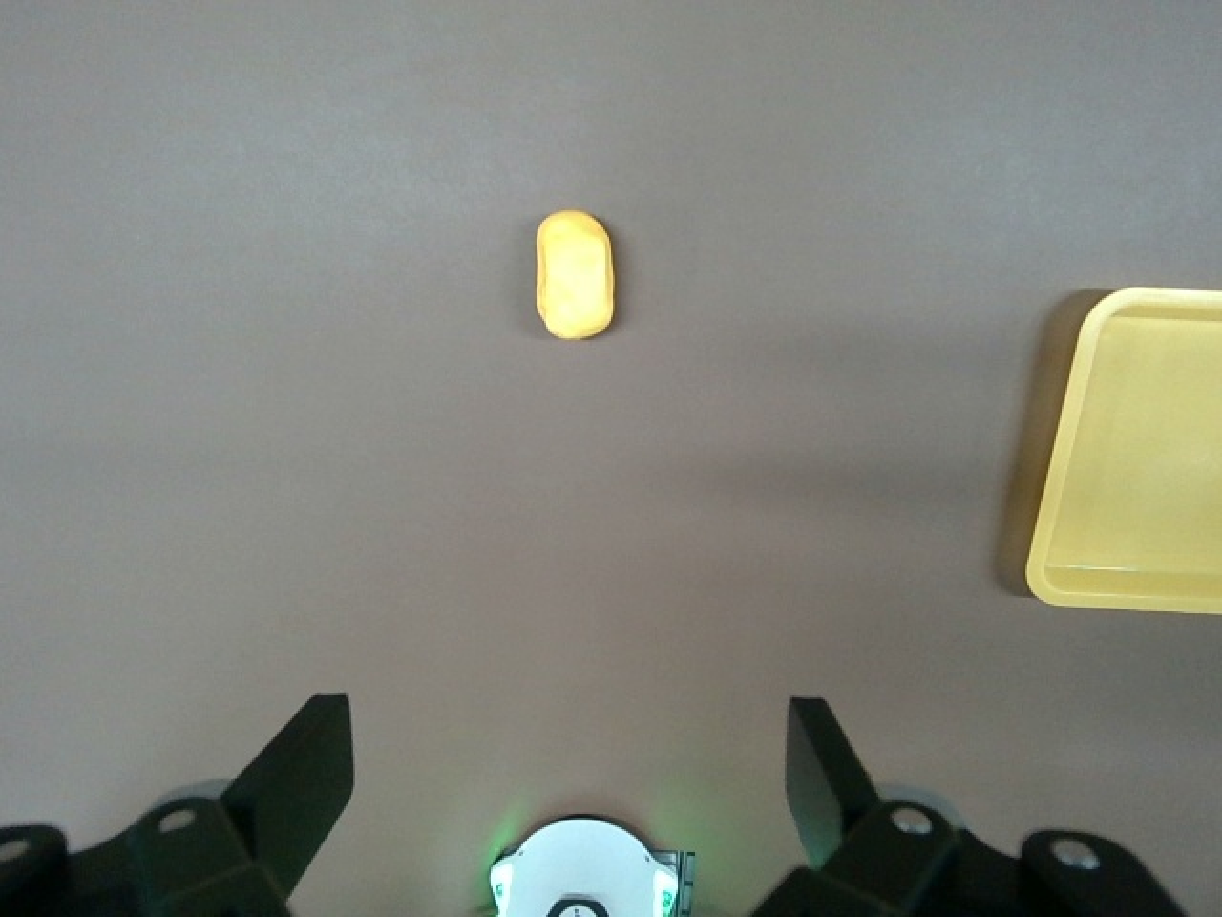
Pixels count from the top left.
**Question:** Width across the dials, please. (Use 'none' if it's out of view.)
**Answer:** none

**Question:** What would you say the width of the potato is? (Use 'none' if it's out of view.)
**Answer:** About 2.3 in

